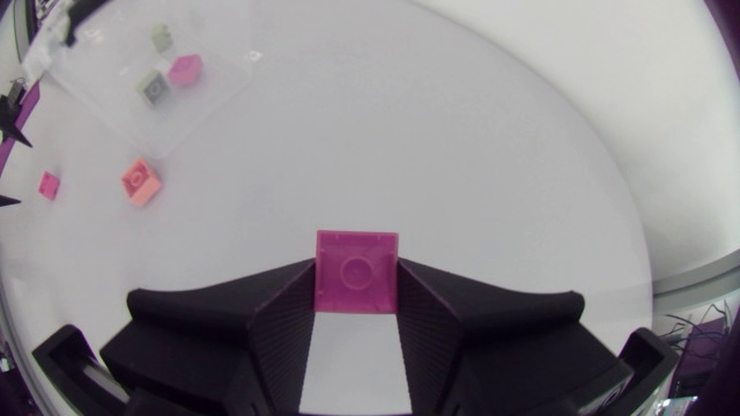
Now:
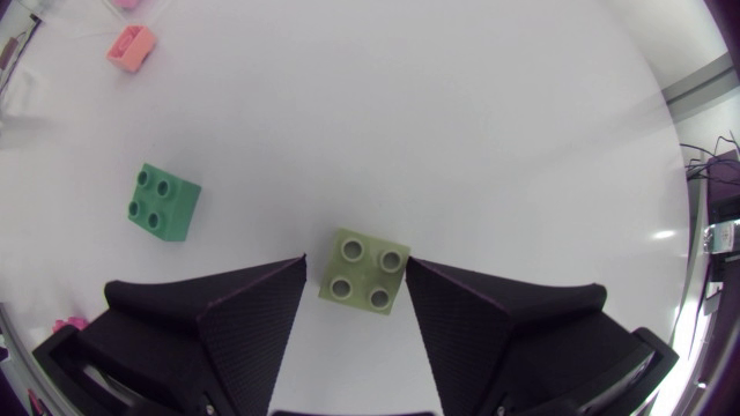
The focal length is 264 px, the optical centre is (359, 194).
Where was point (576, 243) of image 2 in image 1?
out of view
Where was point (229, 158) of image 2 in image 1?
hidden
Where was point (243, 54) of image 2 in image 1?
[217, 256]
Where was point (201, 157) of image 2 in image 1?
hidden
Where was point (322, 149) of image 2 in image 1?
hidden
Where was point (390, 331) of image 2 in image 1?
out of view
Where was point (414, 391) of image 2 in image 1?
out of view
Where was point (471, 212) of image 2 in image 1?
out of view
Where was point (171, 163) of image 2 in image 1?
hidden
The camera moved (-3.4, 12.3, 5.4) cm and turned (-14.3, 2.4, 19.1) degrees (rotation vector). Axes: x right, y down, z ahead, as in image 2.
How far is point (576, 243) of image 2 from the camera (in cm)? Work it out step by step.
Same point in image 1: out of view, so can't triangulate
Estimated depth ≈ 13.4 cm
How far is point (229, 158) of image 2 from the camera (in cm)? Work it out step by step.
Same point in image 1: hidden, so can't triangulate
Estimated depth ≈ 12.4 cm
